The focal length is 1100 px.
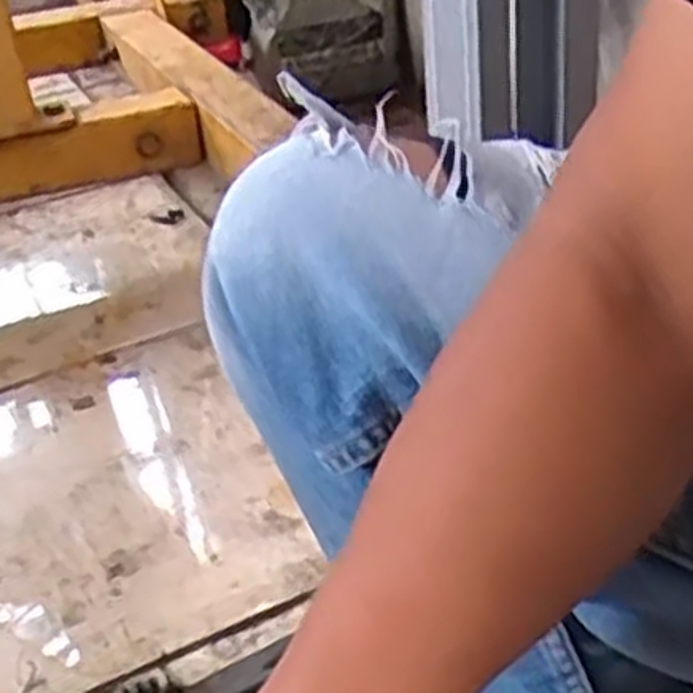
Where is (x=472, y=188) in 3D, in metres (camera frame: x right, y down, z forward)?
(0.050, -0.062, 0.429)

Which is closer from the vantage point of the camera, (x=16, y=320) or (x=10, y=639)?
(x=10, y=639)

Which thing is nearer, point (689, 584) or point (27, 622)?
point (689, 584)

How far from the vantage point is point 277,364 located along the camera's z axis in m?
0.43

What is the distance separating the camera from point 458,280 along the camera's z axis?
421mm

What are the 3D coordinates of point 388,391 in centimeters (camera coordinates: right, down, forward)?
(1.6, 1.7, 42.3)

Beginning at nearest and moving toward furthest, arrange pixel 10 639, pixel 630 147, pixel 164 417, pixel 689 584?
1. pixel 630 147
2. pixel 689 584
3. pixel 10 639
4. pixel 164 417

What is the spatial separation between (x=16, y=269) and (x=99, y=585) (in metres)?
0.58

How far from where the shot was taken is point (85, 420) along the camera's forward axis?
1037 mm

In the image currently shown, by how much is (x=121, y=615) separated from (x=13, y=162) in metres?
0.57

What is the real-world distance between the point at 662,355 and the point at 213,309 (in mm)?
210

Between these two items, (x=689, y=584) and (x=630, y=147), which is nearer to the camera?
(x=630, y=147)

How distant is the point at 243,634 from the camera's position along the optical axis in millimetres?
800

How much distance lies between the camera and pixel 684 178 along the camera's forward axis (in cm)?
30.4

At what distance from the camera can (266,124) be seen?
1.17 meters

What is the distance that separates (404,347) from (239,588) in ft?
1.56

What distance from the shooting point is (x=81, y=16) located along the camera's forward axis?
155.5 centimetres

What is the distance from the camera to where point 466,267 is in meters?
0.42

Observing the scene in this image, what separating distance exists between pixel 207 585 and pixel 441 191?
496 millimetres

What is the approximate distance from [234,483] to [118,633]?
0.18 metres

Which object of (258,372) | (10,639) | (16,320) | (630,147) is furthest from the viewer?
(16,320)

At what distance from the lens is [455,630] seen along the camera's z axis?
0.33 m

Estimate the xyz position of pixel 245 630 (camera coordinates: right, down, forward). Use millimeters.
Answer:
(-73, 205, 804)
